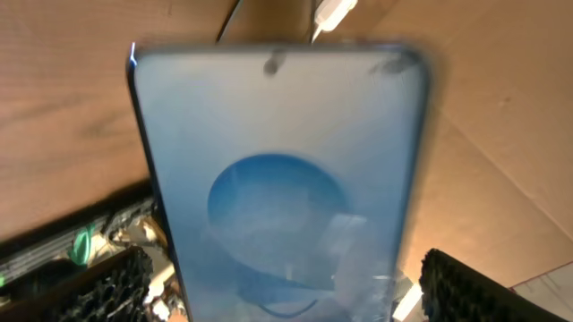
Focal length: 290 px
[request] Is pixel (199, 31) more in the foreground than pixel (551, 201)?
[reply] yes
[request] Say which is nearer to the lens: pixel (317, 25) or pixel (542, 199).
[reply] Should be pixel (317, 25).
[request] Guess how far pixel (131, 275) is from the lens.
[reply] I'd say 8.8cm.
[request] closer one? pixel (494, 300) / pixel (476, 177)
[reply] Should be pixel (494, 300).
